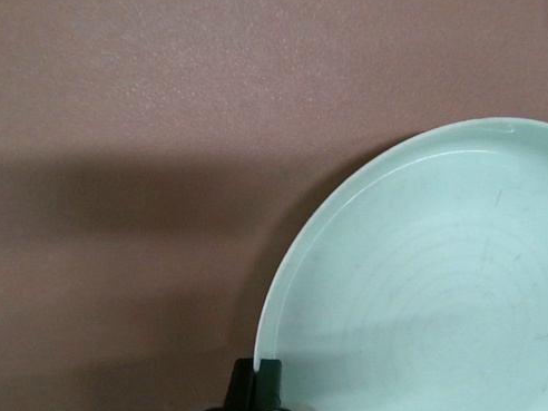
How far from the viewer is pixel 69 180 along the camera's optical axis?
0.462 ft

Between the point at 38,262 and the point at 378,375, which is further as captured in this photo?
the point at 378,375

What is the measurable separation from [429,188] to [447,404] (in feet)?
0.306

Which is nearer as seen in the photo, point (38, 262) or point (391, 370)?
point (38, 262)

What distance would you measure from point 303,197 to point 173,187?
0.045m

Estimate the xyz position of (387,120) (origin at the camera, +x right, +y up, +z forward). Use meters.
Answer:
(0.041, 0.030, 0.155)

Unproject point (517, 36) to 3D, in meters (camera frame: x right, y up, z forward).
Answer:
(0.089, 0.062, 0.158)

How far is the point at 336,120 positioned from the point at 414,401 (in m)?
0.117

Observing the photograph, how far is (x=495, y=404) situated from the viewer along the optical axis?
18.0cm

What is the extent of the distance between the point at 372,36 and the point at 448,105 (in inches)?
1.50

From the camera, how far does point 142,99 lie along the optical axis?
5.51 inches

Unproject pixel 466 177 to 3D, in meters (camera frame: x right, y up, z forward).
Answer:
(0.070, 0.010, 0.156)

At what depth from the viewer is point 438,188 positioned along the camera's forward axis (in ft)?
0.509

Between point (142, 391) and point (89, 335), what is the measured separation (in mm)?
29

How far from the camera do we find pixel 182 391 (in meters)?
0.161

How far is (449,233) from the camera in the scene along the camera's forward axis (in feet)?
0.525

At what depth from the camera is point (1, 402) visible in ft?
0.491

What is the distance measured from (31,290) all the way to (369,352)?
12.3cm

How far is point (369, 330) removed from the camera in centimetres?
16.3

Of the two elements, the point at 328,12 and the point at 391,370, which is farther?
the point at 391,370

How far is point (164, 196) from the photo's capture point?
0.147 m
